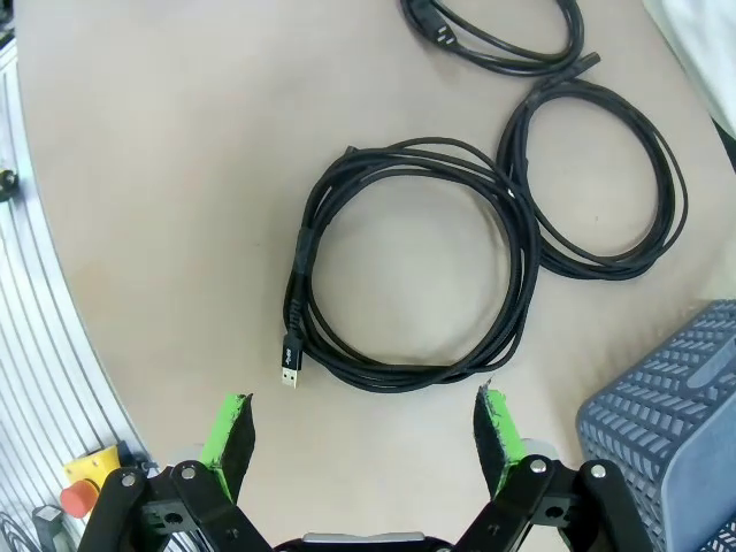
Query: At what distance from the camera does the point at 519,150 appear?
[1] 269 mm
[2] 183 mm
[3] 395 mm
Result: [1] 269 mm
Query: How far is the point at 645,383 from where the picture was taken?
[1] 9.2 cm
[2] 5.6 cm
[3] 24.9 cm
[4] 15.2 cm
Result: [3] 24.9 cm
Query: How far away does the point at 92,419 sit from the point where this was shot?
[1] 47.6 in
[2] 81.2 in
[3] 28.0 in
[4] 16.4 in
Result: [4] 16.4 in
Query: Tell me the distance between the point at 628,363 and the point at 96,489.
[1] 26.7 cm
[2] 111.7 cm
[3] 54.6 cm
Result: [3] 54.6 cm
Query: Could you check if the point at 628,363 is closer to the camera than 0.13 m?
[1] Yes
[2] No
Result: [2] No
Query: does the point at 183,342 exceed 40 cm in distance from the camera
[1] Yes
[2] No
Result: [2] No
